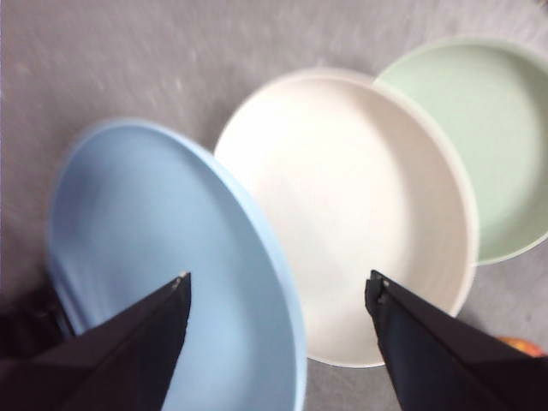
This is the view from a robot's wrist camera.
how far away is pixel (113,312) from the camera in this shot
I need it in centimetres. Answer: About 25.2 cm.
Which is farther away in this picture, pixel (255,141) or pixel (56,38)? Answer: Pixel (56,38) is the more distant one.
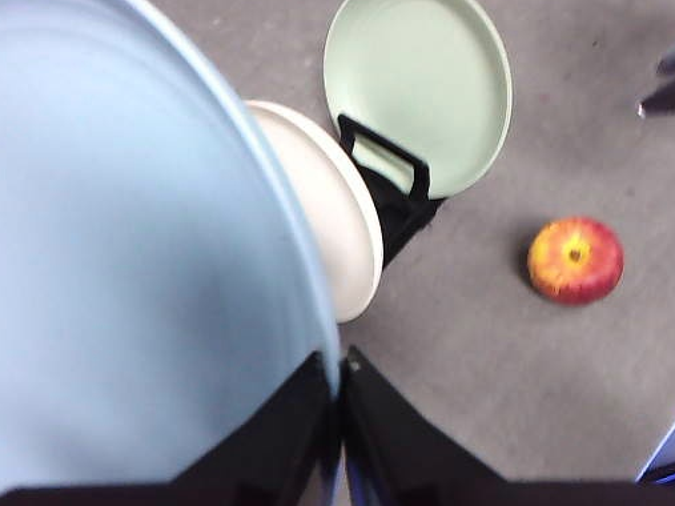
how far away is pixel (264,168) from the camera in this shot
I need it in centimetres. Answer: About 12.6 cm.
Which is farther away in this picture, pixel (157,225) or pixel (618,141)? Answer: Pixel (618,141) is the more distant one.
